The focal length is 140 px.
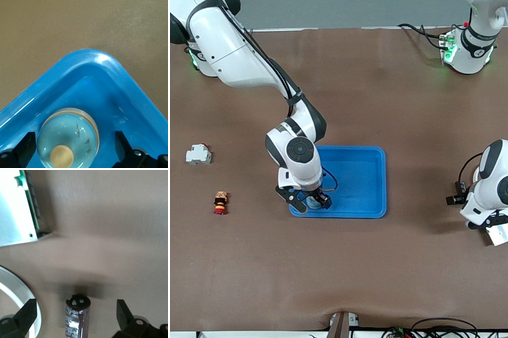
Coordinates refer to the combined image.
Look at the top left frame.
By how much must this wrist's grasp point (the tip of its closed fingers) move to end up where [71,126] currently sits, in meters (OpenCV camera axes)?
(0.000, -0.023, -0.044)

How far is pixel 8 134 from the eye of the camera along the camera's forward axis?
0.472ft

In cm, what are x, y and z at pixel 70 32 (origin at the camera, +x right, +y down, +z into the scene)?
(-1.5, -5.8, 15.1)

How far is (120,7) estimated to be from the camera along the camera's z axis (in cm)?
14.7

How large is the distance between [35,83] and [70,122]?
0.047 meters

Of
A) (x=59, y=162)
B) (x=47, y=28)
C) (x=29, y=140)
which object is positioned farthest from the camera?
(x=47, y=28)

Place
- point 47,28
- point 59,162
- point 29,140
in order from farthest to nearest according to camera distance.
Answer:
point 47,28 > point 29,140 > point 59,162

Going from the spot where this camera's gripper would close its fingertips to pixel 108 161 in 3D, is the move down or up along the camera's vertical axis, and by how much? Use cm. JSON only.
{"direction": "down", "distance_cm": 2.7}

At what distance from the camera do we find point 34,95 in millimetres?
122

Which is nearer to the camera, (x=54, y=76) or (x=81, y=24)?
(x=54, y=76)

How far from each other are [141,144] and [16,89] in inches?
6.13

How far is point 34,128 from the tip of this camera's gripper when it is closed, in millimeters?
48

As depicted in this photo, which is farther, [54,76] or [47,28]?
[47,28]

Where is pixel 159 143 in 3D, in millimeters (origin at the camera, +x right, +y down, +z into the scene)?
(71, 56, 126)

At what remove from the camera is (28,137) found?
0.133 meters

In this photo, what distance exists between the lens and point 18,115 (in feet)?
0.412

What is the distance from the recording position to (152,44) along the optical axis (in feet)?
0.479

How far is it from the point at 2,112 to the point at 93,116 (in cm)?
9.1

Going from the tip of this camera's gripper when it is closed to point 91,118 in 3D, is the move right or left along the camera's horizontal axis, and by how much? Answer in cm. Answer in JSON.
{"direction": "right", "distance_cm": 1.8}

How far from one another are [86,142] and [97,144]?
0.021 metres

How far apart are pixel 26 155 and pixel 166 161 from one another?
4.58 inches

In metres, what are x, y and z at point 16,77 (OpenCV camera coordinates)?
(-0.078, -0.008, 0.157)

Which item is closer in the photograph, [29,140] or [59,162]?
[59,162]

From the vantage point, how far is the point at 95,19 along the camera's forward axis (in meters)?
0.149

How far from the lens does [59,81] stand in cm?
12.4

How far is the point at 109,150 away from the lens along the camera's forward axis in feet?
0.496
